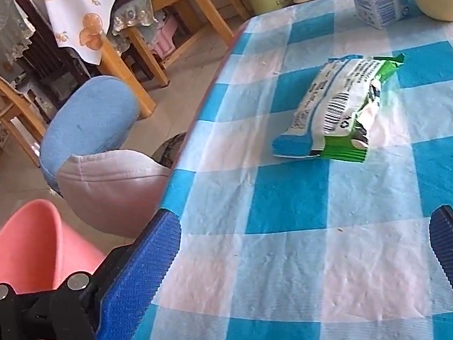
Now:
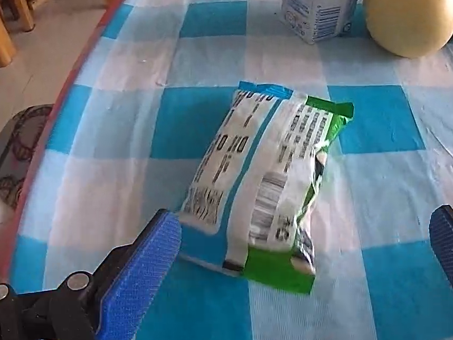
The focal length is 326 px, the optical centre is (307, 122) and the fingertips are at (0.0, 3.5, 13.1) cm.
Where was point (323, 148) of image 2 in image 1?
[375, 77]
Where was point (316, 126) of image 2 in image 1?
[371, 67]
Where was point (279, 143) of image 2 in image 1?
[345, 78]
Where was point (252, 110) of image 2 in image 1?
[331, 67]
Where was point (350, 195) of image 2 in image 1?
[404, 112]
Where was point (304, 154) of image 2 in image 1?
[361, 81]
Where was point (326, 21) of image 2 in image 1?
[385, 9]
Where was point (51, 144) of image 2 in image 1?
[201, 117]
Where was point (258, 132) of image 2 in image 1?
[334, 76]
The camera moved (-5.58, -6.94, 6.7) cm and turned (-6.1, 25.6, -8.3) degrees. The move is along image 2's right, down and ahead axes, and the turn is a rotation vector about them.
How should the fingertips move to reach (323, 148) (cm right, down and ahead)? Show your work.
Same point in image 1: (375, 77)
Lens distortion: small
With the camera's turn undone = (375, 77) rotated by (6.1, -25.6, 8.3) degrees = (236, 40)
Parallax in y = 40 - 148 = -108 px
Pixels from centre = 40 - 122 = -82 px
Depth = (focal length · move down - pixels from centre · move ahead) / parallax = (326 · (-6.94) - (-82) · 6.7) / (-108) = (-2262.44 - (-549.4)) / (-108) = -1713.04 / (-108) = 15.9 cm
Right of the camera = (x - centre x) · depth / focal length = (323 - 307) · 15.9 / 326 = 0.8 cm
Down from the camera = (y - centre y) · depth / focal length = (148 - 122) · 15.9 / 326 = 1.3 cm
Offset = (right, down, depth) - fingertips = (0.8, 1.3, 15.9) - (0.0, 3.5, 13.1) = (0.8, -2.2, 2.8) cm
Would the fingertips close on that exact spot? no
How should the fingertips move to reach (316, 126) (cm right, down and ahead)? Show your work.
Same point in image 1: (371, 67)
Lens distortion: small
With the camera's turn undone = (371, 67) rotated by (6.1, -25.6, 8.3) degrees = (233, 29)
Parallax in y = 29 - 126 = -97 px
Pixels from centre = 29 - 122 = -93 px
Depth = (focal length · move down - pixels from centre · move ahead) / parallax = (326 · (-6.94) - (-93) · 6.7) / (-97) = (-2262.44 - (-623.1)) / (-97) = -1639.34 / (-97) = 16.9 cm
Right of the camera = (x - centre x) · depth / focal length = (316 - 307) · 16.9 / 326 = 0.5 cm
Down from the camera = (y - centre y) · depth / focal length = (126 - 122) · 16.9 / 326 = 0.2 cm
Offset = (right, down, depth) - fingertips = (0.5, 0.2, 16.9) - (0.0, 3.5, 13.1) = (0.5, -3.3, 3.8) cm
Would the fingertips close on that exact spot? no
